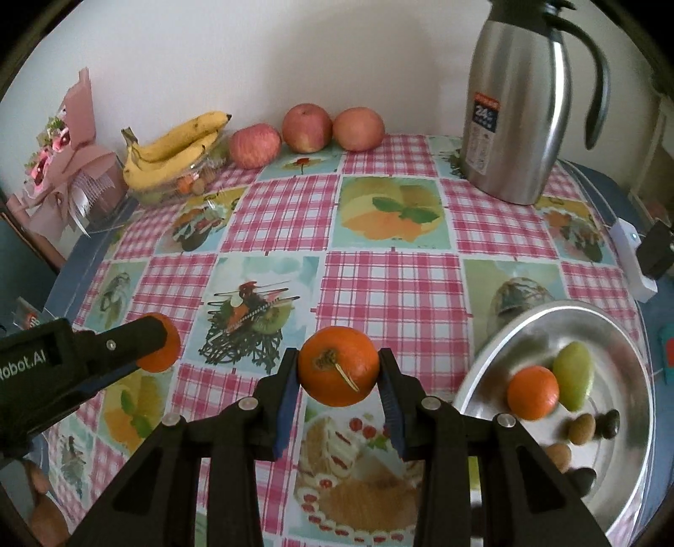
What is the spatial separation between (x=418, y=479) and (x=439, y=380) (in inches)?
2.93

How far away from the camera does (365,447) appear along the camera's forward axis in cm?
15.2

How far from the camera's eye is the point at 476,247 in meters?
0.22

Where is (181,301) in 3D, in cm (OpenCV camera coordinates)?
(-16.4, 1.3, 24.1)

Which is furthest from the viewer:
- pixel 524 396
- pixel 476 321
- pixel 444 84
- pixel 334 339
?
pixel 444 84

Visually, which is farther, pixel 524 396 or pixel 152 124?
pixel 152 124

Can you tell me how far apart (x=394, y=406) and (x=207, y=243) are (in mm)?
279

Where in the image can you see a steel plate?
(612,365)

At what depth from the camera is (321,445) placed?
157 millimetres

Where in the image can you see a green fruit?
[572,380]

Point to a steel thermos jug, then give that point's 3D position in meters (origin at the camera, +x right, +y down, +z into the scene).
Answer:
(520, 105), at (0.180, -0.180, 0.154)

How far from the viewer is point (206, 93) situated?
0.999 feet

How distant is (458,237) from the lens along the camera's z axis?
22.7 cm

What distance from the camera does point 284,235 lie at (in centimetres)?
26.1

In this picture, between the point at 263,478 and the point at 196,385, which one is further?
the point at 196,385

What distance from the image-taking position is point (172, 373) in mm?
199

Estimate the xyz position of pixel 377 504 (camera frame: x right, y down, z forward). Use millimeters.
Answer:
(28, 145, 128)

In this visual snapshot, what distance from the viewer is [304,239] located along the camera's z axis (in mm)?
254

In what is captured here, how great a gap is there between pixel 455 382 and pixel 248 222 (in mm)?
264

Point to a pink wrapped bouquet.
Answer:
(67, 168)

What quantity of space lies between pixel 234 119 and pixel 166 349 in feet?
1.35
